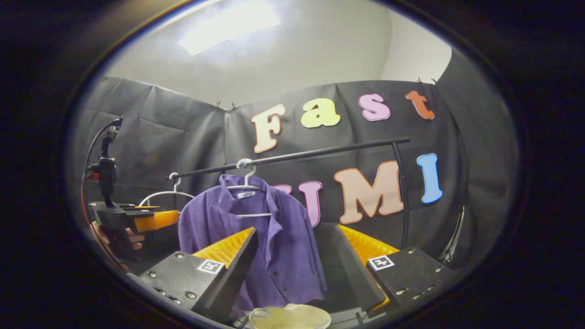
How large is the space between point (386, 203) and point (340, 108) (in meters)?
0.67

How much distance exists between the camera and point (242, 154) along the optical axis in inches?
35.12

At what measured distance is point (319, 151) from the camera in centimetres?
39.3

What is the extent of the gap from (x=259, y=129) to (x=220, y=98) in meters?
0.67

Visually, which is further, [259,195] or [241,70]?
[241,70]

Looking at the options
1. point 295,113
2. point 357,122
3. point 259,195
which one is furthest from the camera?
point 295,113

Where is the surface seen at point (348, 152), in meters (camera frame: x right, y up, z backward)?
(0.279, 0.088, -0.693)

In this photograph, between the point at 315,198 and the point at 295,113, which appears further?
the point at 295,113

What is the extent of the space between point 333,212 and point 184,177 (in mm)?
825

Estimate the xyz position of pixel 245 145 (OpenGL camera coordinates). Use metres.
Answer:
(-0.315, 0.173, -0.912)

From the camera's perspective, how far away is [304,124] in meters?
0.82

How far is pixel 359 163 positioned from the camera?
664mm

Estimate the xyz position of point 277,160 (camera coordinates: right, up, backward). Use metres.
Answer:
(-0.045, 0.025, -0.412)

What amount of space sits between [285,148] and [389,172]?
1.896 ft

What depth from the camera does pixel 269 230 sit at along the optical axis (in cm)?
34.6

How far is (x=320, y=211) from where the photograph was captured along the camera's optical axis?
2.249ft

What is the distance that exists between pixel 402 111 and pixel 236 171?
45.07 inches

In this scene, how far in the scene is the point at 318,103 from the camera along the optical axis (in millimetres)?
839

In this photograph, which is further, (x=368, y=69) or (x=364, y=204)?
(x=368, y=69)

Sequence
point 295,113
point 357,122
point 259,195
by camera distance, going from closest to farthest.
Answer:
point 259,195
point 357,122
point 295,113

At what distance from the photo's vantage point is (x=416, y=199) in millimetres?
537

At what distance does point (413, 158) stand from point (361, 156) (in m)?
0.32

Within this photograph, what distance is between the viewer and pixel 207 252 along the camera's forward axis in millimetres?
79
